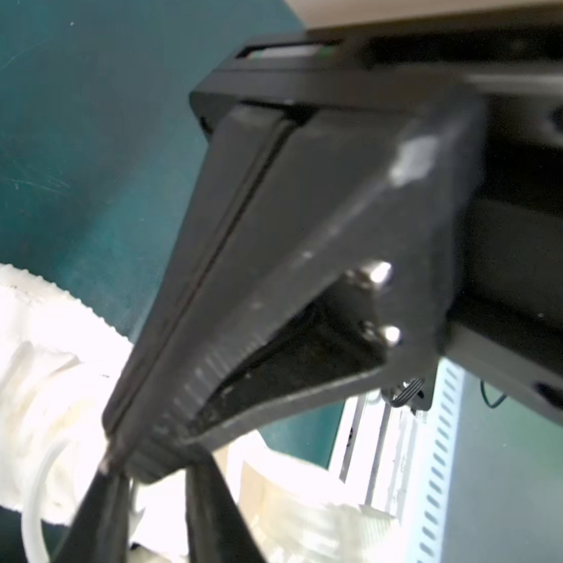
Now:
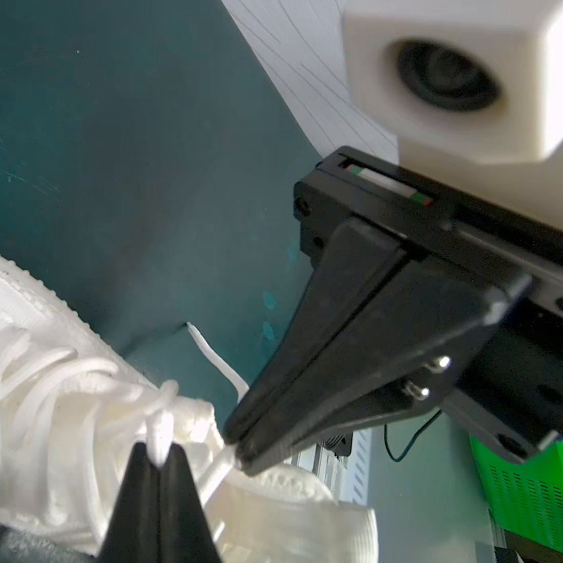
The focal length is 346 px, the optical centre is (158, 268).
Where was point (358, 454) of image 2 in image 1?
[443, 406]
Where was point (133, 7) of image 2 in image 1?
out of view
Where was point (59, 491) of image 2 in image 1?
[64, 494]
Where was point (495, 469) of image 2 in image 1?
out of view
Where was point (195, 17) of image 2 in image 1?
out of view
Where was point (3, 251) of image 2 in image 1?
[17, 261]
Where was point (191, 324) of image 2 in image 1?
hidden
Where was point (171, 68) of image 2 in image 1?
[184, 3]
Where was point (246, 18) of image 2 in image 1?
out of view
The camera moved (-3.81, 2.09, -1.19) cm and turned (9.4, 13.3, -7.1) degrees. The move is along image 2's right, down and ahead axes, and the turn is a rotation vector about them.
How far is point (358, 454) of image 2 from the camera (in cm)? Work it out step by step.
Same point in image 1: (443, 406)
Lens distortion: small, but non-square pixels can throw off triangulation
Depth ≈ 35.1 cm
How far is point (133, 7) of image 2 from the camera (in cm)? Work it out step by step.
Same point in image 1: out of view, so can't triangulate
Depth ≈ 31.5 cm
